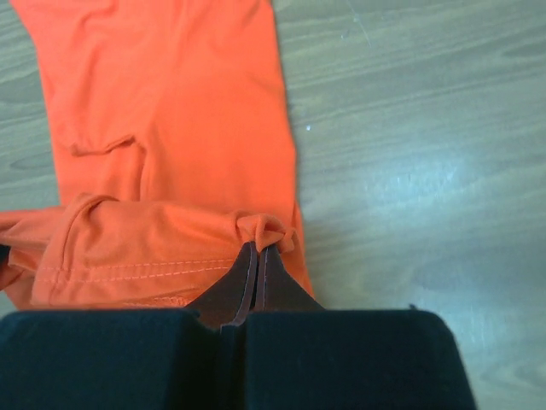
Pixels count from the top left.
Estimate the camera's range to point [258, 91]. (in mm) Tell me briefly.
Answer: Along the camera's viewing axis, point [258, 91] is 250mm out.
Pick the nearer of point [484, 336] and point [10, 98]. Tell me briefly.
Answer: Of point [10, 98] and point [484, 336], the one nearer the lens is point [484, 336].
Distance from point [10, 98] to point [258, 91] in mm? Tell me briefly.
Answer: Measured in 3D, the distance from point [258, 91] to point [10, 98] is 238mm.
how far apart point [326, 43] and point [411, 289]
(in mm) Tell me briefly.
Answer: Measured point to point, point [326, 43] and point [411, 289] are 189mm apart.
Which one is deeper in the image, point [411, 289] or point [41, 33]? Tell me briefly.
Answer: Of point [41, 33] and point [411, 289], the one farther from the camera is point [41, 33].
